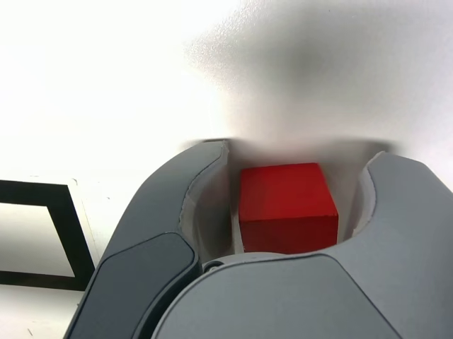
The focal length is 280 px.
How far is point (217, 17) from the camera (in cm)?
10.8
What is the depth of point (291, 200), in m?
0.120
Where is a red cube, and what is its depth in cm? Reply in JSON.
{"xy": [287, 205], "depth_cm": 11.8}
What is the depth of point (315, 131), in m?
0.131
